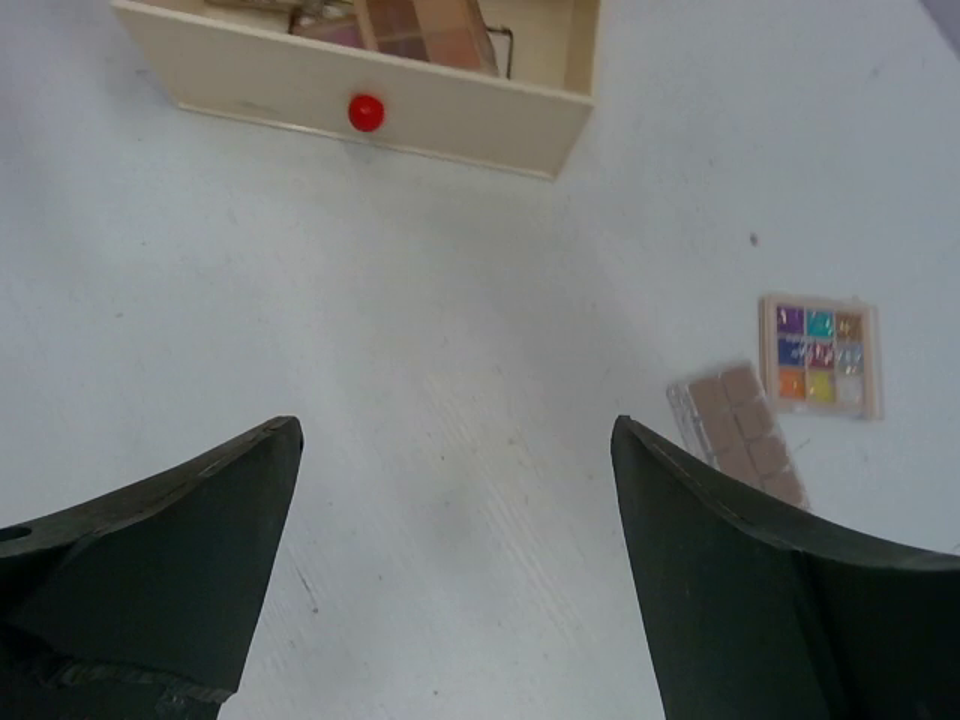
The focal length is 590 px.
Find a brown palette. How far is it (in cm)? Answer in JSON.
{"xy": [722, 408], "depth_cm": 32.6}
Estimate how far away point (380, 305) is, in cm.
32.5
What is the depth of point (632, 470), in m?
0.133
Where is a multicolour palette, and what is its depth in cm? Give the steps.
Location: (818, 344)
Endpoints: (821, 299), (821, 411)
Size in pixels = 411 - 299 = 112 px
Real size: about 6.9 cm
Distance from the camera = focal length * real size / size in pixels = 590 * 6.9 / 112 = 36.3 cm
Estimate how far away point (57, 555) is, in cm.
6.6
